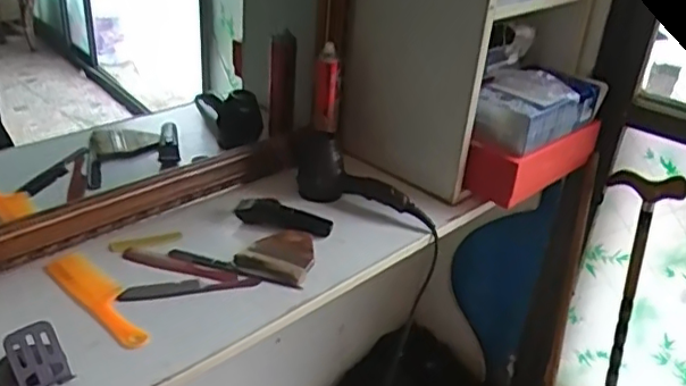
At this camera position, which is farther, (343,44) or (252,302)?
(343,44)

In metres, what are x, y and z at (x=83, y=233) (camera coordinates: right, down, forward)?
(-0.401, 0.062, 1.003)

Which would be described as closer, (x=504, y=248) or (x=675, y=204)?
(x=675, y=204)

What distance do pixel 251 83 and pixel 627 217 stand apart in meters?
0.88

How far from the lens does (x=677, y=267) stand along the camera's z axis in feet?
4.63

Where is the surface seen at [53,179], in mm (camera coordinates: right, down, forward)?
(-511, -23, 1148)

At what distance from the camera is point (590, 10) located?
51.54 inches

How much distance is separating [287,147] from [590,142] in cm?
63.2

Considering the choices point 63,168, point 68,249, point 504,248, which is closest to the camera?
point 68,249

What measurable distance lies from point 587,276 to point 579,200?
0.697 feet

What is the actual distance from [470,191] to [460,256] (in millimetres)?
531

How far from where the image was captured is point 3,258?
36.39 inches

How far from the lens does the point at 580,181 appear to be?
1.42 m

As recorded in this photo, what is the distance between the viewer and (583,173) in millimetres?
1403

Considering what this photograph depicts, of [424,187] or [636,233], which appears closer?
[424,187]

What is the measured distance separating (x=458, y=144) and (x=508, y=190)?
0.14 meters

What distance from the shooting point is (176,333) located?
912 millimetres

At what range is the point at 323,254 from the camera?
1.05 meters

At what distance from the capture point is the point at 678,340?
4.806 ft

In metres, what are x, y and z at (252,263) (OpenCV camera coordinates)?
(-0.138, 0.109, 0.992)

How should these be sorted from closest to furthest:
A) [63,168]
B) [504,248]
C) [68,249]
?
[68,249]
[63,168]
[504,248]

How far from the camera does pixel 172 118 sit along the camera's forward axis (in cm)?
133.7

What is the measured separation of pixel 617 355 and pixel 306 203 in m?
0.81
